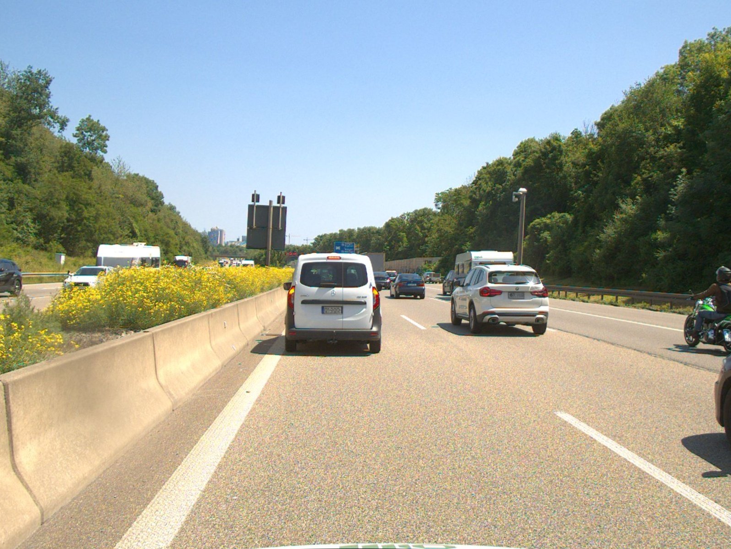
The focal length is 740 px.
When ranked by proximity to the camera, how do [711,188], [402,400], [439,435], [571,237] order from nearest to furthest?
[439,435] → [402,400] → [711,188] → [571,237]

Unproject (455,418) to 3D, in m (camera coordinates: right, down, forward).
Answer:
(0.94, 1.44, 7.76)

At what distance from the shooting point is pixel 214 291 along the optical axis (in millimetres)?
12252

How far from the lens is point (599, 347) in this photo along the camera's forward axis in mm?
15245

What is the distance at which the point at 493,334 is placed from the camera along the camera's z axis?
18.1 meters

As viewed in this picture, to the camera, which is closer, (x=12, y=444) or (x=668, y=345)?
(x=12, y=444)

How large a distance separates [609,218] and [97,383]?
5851cm

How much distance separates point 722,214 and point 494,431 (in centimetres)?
4118

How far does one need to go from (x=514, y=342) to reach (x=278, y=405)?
8919mm

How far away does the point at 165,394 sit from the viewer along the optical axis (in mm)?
7627

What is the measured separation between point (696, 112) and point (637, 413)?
48161 mm

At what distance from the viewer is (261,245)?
3462 cm

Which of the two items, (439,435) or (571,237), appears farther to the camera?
(571,237)

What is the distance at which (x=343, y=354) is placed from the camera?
13.5 meters

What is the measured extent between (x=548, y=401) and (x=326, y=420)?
9.33 feet

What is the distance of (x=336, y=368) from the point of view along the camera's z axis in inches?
447

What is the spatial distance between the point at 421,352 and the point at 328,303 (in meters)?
2.17

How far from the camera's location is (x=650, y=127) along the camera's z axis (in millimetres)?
59770

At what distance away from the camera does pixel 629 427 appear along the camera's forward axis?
740cm

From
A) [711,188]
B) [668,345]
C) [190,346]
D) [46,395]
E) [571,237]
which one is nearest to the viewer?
[46,395]

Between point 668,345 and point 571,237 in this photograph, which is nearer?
point 668,345

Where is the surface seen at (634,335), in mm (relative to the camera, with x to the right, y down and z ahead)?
(6717, 1441, 18508)

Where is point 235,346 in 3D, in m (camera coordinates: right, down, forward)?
(-2.25, 1.18, 12.72)
